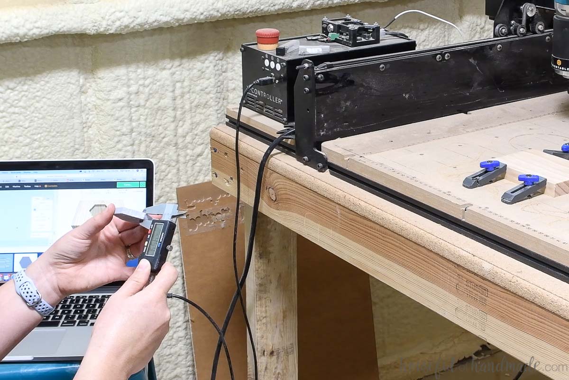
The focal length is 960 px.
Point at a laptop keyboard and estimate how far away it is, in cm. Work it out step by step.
Pixel: (76, 311)
Endpoints: (37, 325), (110, 296)
Size in pixels = sqrt((110 - 37)^2 + (325 - 296)^2) = 79 px
Real size: about 12.9 cm
Depth = focal length * real size / size in pixels = 960 * 12.9 / 79 = 156.8 cm
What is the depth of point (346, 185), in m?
1.327
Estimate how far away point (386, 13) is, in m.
2.003
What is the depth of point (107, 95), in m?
1.773
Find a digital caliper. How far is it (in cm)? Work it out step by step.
Pixel: (154, 231)
Endpoints: (151, 206), (153, 279)
Size in pixels = sqrt((153 - 151)^2 + (279 - 206)^2) = 73 px
Real size: about 9.6 cm
Depth = focal length * real size / size in pixels = 960 * 9.6 / 73 = 126.2 cm
